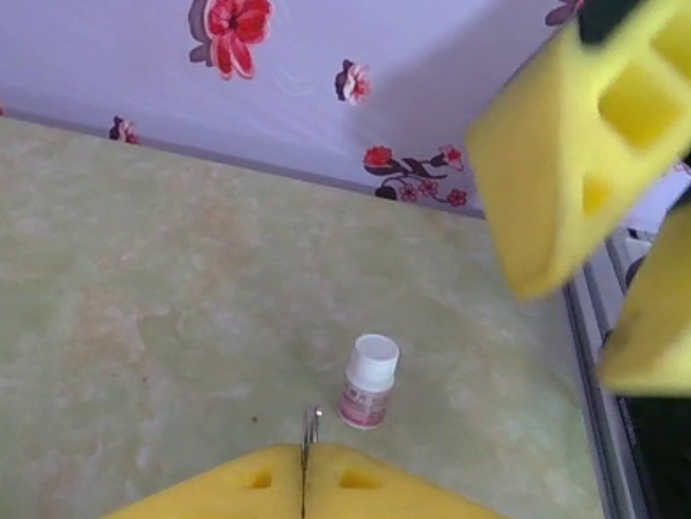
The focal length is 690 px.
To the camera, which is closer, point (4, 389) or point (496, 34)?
point (4, 389)

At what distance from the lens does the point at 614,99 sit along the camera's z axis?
0.11 meters

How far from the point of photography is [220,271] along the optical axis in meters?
0.53

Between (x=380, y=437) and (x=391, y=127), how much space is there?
1.284 ft

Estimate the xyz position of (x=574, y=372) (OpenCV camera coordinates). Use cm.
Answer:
(15.9, 7.8, 49.9)

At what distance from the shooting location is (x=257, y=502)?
0.247 ft

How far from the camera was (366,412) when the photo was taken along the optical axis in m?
0.41

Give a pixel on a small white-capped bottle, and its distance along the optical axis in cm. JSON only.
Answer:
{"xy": [368, 382], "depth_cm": 39.5}

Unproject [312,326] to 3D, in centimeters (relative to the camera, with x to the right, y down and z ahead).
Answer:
(-2.4, 4.7, 49.2)

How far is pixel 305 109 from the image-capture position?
724 millimetres

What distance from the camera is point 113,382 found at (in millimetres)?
407

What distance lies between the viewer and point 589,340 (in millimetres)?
532

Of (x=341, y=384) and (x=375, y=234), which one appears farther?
(x=375, y=234)

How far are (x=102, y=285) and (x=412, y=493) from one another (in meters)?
0.45

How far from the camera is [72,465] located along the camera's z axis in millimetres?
351

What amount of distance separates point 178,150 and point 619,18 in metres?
0.71

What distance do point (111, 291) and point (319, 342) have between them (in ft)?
0.50

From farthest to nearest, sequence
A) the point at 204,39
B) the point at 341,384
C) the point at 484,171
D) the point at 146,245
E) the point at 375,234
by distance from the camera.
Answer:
the point at 204,39 > the point at 375,234 > the point at 146,245 > the point at 341,384 > the point at 484,171
